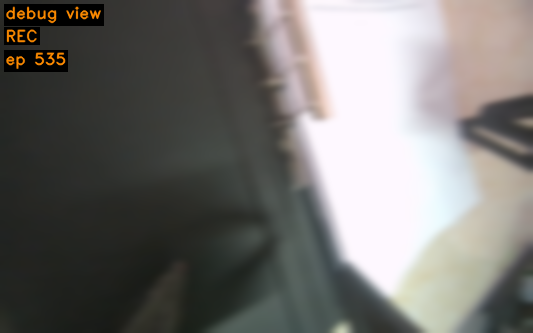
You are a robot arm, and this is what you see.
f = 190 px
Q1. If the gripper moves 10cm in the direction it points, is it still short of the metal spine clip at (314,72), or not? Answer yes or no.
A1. no

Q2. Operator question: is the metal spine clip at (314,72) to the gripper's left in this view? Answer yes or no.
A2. no

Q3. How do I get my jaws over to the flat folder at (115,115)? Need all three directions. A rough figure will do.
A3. left 7cm / up 7cm / forward 3cm

